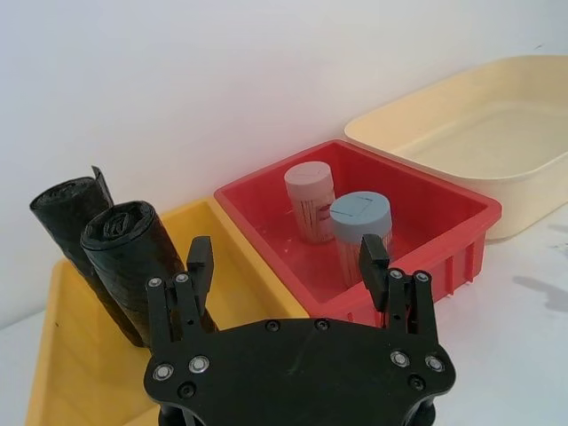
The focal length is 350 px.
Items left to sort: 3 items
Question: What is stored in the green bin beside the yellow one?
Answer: The bin beside the yellow one is red, not green

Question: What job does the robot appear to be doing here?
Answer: It seems to be sorting or picking items in the coloured bins.

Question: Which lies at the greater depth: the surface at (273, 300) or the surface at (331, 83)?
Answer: The surface at (331, 83)

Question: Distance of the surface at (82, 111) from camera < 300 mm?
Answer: No

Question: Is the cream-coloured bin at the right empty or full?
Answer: It looks empty

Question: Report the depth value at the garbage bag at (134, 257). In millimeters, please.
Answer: 193 mm

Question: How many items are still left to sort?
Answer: There are 3 items left to sort.

